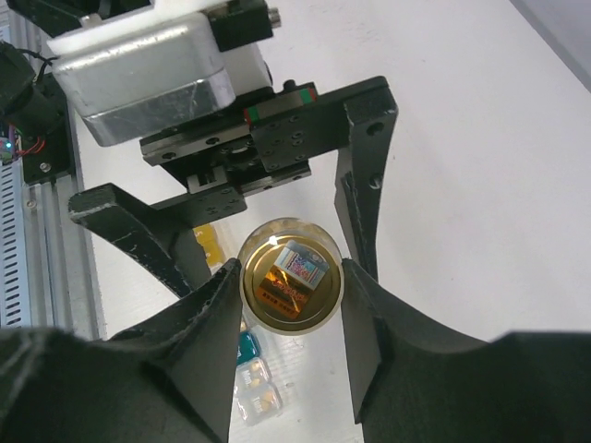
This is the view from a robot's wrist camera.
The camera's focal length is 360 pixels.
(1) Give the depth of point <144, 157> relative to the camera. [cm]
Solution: ~15.5 cm
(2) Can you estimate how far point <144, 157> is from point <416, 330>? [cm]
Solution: ~13.1 cm
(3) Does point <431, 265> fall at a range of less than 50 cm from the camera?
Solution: Yep
